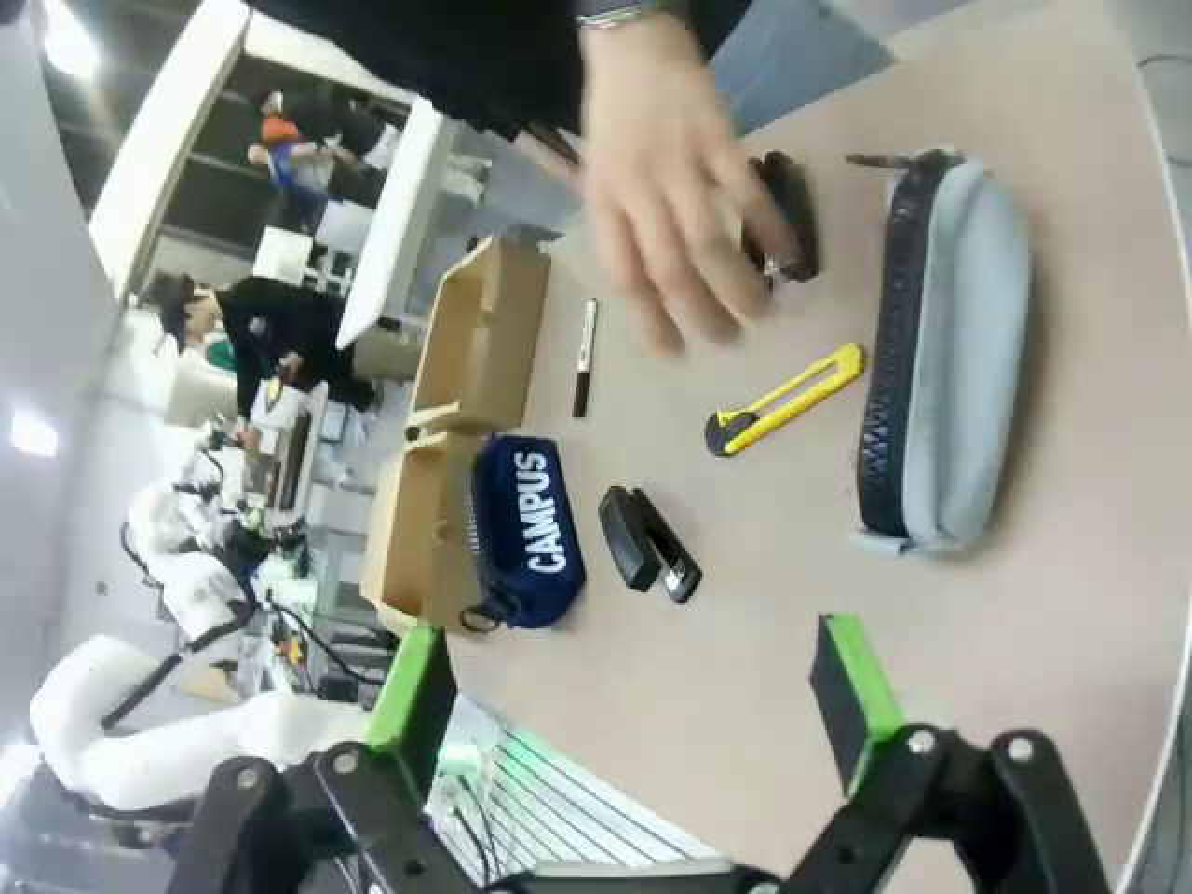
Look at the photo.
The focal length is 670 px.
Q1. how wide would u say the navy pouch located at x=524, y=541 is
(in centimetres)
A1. 10 cm

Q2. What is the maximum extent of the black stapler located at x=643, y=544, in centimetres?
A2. 11 cm

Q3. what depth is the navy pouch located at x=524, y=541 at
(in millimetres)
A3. 659 mm

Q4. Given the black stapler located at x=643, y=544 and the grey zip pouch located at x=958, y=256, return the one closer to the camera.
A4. The grey zip pouch

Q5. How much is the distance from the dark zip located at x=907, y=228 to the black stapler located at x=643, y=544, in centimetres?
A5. 30 cm

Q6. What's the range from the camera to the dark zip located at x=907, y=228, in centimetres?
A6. 29 cm

